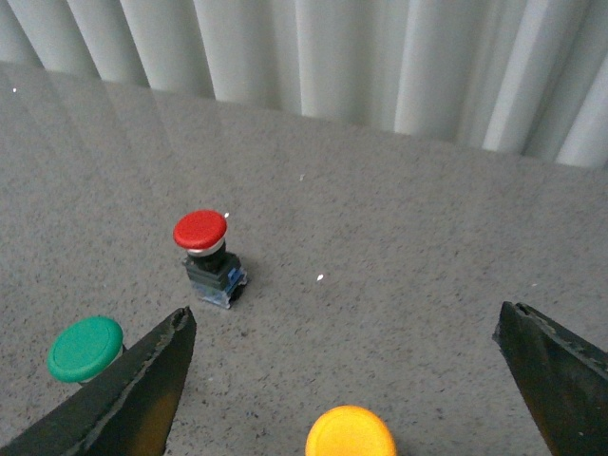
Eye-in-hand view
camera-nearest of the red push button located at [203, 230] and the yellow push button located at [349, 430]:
the yellow push button
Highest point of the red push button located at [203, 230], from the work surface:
3.1 inches
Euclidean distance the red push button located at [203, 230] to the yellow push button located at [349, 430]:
6.1 inches
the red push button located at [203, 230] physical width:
1.4 inches
